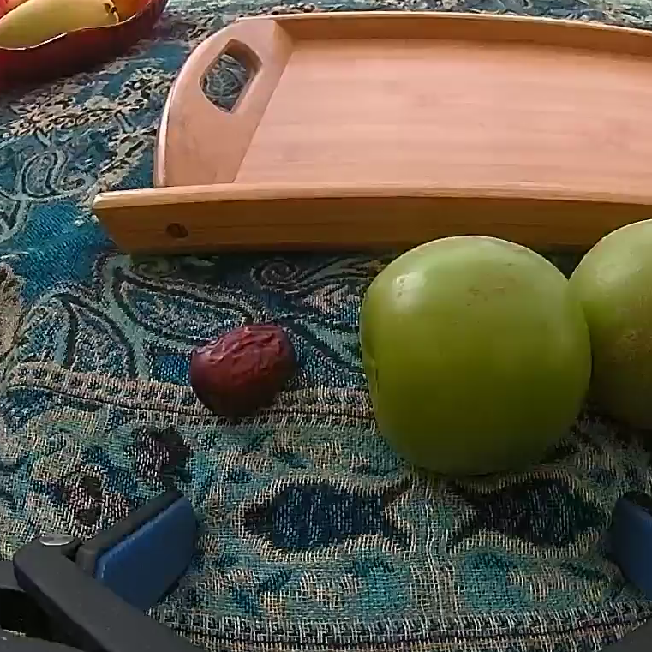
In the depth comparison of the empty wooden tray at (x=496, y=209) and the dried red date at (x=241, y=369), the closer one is the dried red date.
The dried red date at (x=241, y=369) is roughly 3.0 cm across.
